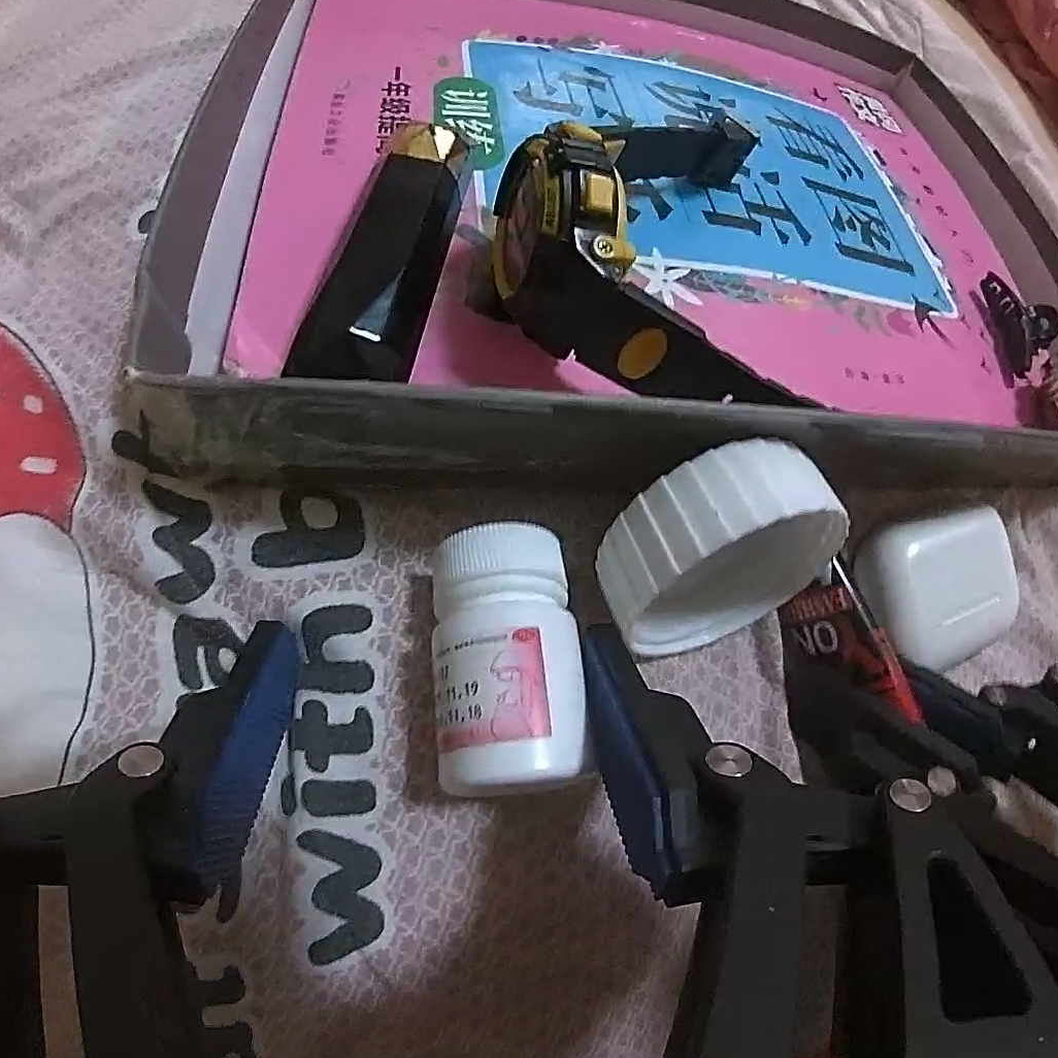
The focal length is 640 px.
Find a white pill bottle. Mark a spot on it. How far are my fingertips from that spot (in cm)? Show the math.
Where the fingertips would meet: pixel (441, 638), depth ≈ 13.1 cm
White pill bottle: pixel (513, 730), depth ≈ 9.6 cm
Ahead = object depth - fingertip depth = 9.6 - 13.1 = -3.5 cm
Right of the fingertips ≈ 1.1 cm
Down from the fingertips ≈ 0.6 cm
Total distance = √(ahead² + right² + down²) = √((-3.5)² + 1.1² + 0.6²) = 3.7 cm
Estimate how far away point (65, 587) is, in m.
0.110
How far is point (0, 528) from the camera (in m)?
0.112
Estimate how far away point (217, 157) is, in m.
0.132
